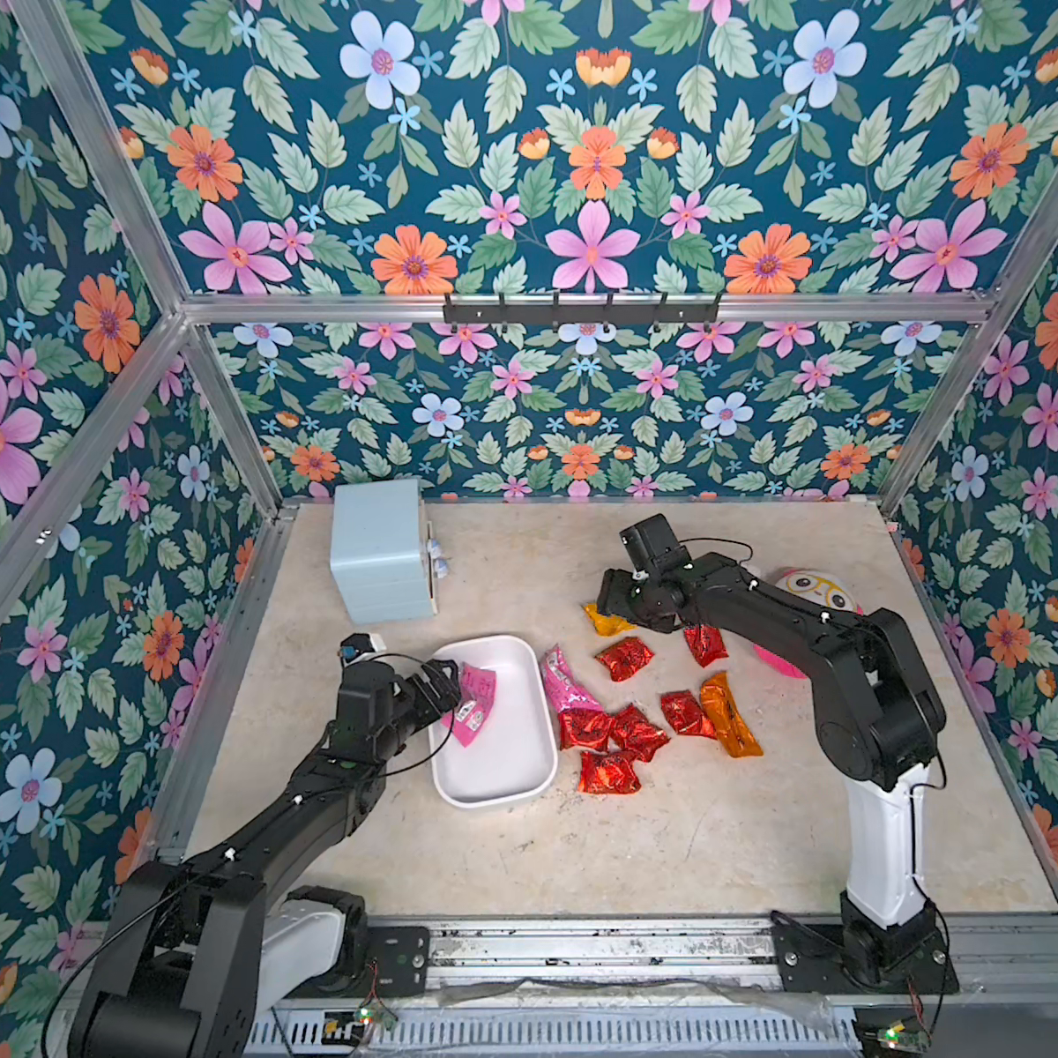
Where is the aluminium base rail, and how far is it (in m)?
(503, 986), 0.739 m
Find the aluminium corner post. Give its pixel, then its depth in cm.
(1036, 264), 88.4 cm
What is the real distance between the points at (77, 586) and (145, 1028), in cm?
56.2
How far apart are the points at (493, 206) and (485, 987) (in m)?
0.963
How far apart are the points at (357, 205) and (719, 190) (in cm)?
47.5
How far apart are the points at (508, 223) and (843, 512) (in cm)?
79.9
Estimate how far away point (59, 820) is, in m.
0.752
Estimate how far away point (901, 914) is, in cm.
63.6
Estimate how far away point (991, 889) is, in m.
0.806
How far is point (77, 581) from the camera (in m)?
0.786
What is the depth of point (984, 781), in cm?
90.4
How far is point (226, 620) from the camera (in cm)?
111.6
